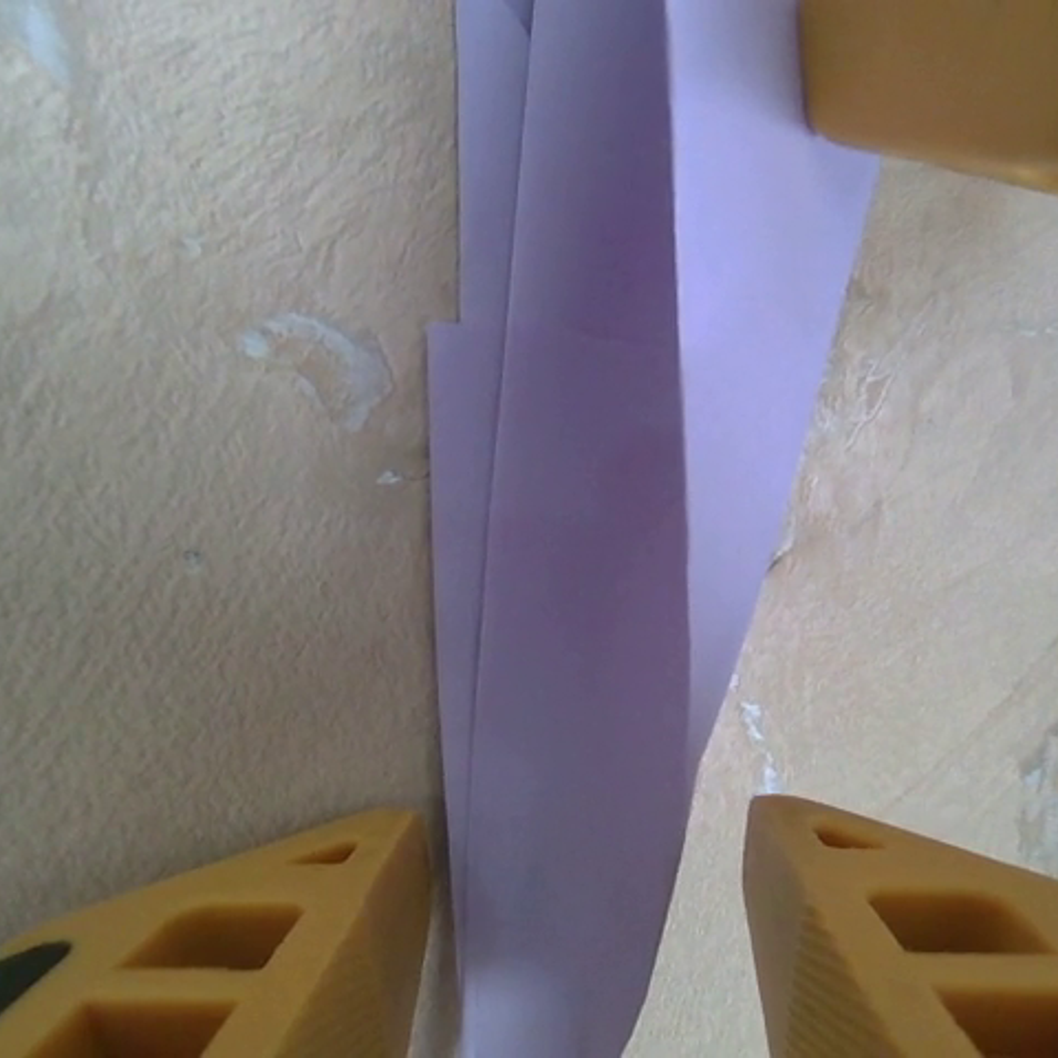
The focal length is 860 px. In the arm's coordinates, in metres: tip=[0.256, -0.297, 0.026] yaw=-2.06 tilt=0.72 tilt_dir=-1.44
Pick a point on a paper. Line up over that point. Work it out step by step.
Paper: at (580, 574)
Where the gripper would land: (561, 827)
Error right in the image ≈ 0.001 m
Error up in the image ≈ 0.029 m
Image right, in the arm's axes = (cos(yaw), sin(yaw)) = (cos(-2.06), sin(-2.06)) = (-0.470, -0.883)
Image up, in the arm's axes = (-sin(yaw), cos(yaw)) = (0.883, -0.470)
Move = error right * image right + error up * image up = 0.001 * (-0.470, -0.883) + 0.029 * (0.883, -0.470) = (0.025, -0.015) m
New position = tip + move = (0.256, -0.297) + (0.025, -0.015) = (0.281, -0.312) m
Distance to move = sqrt(0.025^2 + (-0.015)^2) = 0.029 m
Already lined up (within 0.02 m)? 0.029 >= 0.02, so no
